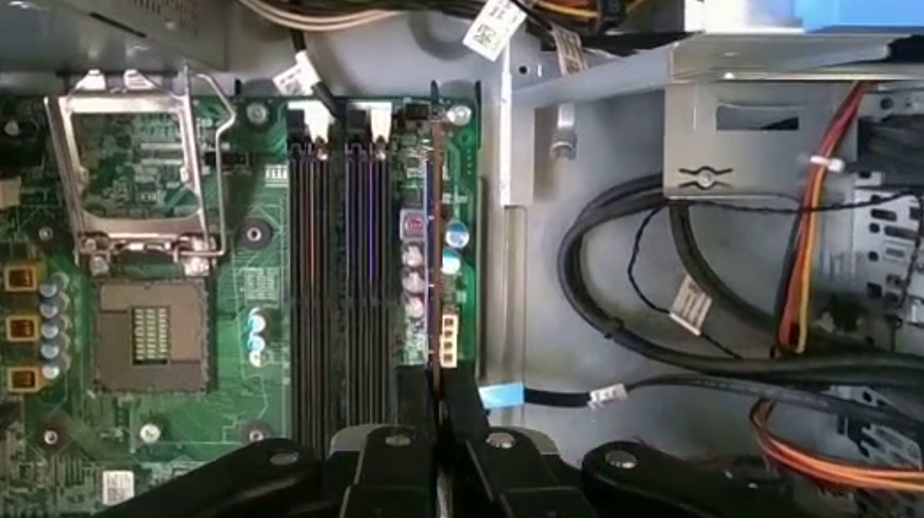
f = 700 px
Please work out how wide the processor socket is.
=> Approximately 0.040 m
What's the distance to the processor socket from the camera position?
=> Approximately 0.253 m
